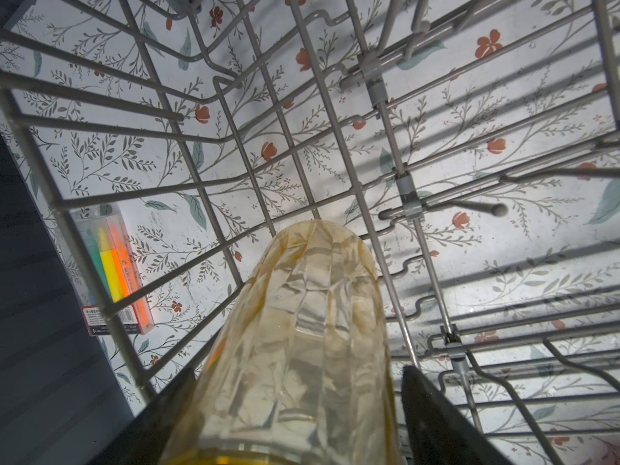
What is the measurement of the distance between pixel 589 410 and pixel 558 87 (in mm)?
226

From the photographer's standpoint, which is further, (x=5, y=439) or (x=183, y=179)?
(x=5, y=439)

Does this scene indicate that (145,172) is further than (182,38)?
Yes

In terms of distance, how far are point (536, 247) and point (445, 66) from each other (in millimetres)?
138

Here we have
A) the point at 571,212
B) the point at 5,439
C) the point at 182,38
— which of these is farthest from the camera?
the point at 5,439

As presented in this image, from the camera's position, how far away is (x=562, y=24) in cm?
16.7

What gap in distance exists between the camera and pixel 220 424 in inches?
2.75

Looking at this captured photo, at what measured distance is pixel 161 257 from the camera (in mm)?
290

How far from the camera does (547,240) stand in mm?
194

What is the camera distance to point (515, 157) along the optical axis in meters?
0.19

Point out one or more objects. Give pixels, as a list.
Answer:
- yellowish patterned glass (309, 322)

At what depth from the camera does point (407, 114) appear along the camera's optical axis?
199mm

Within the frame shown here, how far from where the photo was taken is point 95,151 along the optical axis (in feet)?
0.93

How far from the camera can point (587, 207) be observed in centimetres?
18.4

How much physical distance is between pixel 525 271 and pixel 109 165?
0.40m

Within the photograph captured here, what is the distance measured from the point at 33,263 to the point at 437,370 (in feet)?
1.79

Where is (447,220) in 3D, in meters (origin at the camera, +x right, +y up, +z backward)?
(0.106, 0.008, -0.208)

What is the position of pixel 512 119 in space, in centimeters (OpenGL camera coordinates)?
(13.7, 7.2, -18.4)
